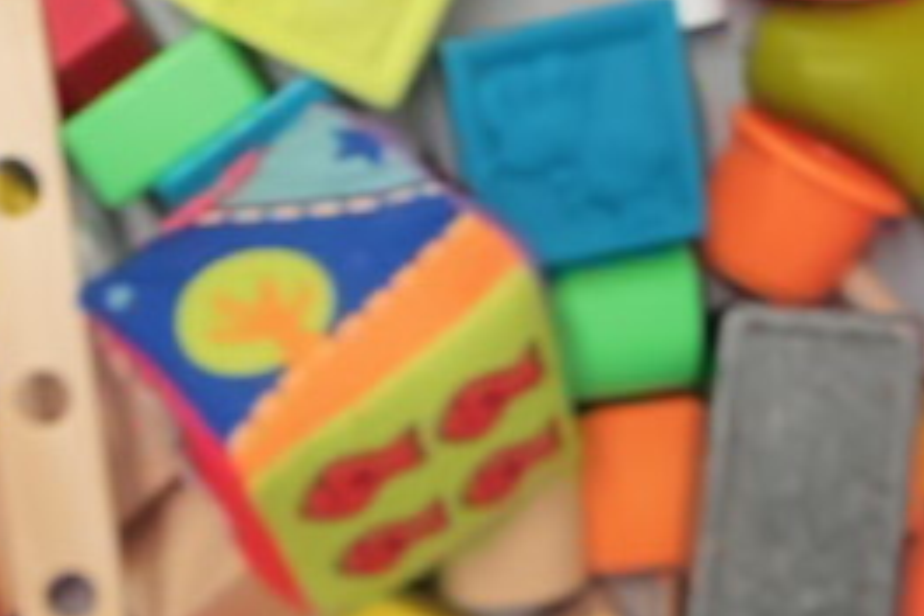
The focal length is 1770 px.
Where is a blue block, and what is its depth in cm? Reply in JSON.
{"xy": [568, 110], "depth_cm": 41.5}
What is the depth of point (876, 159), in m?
0.435
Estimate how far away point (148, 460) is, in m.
0.463
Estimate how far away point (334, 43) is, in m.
0.409
